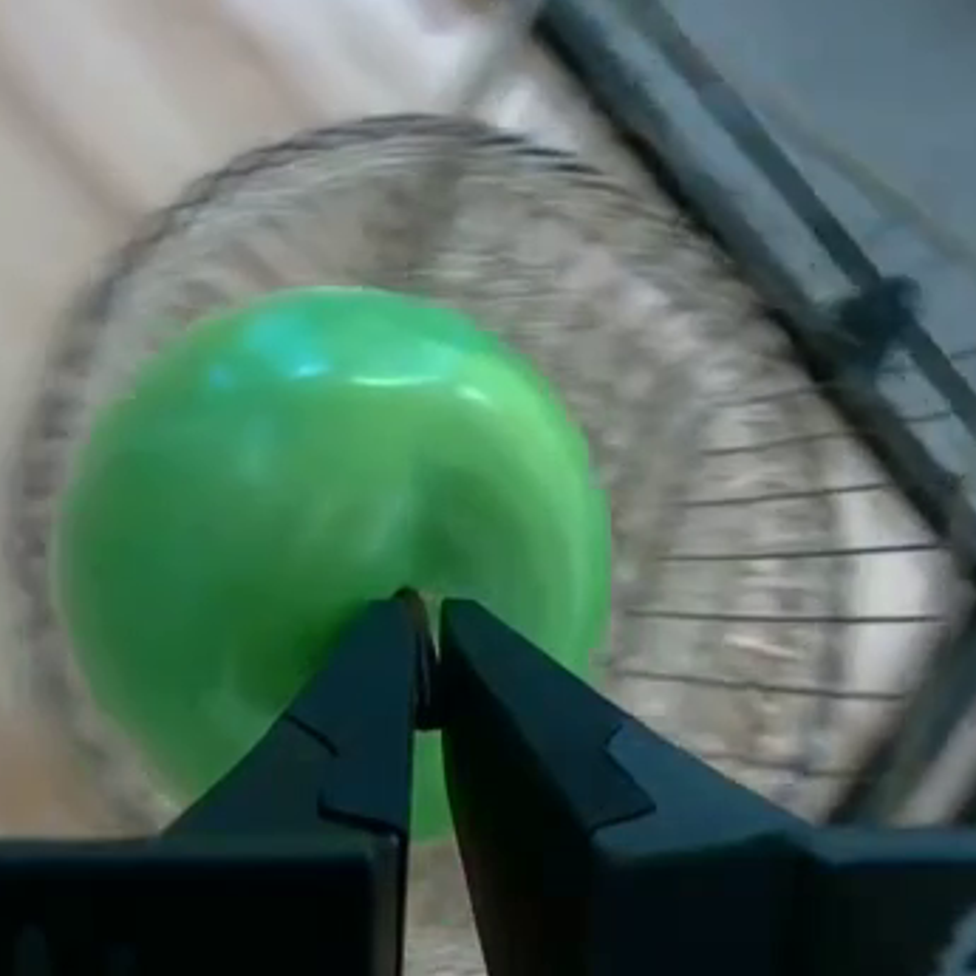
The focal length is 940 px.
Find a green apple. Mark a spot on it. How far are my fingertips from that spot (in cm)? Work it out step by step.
Where the fingertips would meet: pixel (452, 660), depth: about 10.9 cm
Green apple: pixel (335, 459), depth: about 10.8 cm
Forward = object depth - fingertip depth = 10.8 - 10.9 = -0.1 cm
Right of the fingertips: about -1.4 cm
Down from the fingertips: about -2.3 cm
Straight-line distance = sqrt(forward^2 + right^2 + down^2) = sqrt((-0.1)^2 + (-1.4)^2 + (-2.3)^2) = 2.7 cm
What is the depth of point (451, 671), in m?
0.095
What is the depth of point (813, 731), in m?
0.429
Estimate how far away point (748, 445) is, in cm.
44.6
